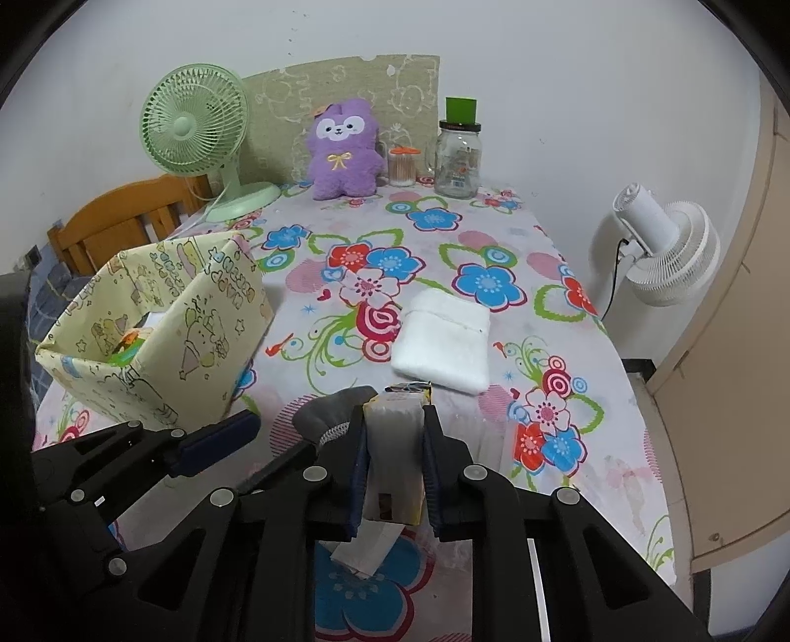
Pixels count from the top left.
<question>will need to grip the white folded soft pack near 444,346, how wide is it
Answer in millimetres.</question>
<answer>70 mm.</answer>
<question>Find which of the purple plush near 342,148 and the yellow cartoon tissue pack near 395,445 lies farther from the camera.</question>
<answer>The purple plush.</answer>
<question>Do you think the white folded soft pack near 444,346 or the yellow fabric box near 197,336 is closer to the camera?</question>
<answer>The yellow fabric box.</answer>
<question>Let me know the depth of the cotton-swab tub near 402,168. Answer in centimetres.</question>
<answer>52.2 cm.</answer>
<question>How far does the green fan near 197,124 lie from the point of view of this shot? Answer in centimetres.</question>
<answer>31.9 cm.</answer>
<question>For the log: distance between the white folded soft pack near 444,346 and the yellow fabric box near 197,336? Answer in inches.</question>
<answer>6.9 in.</answer>
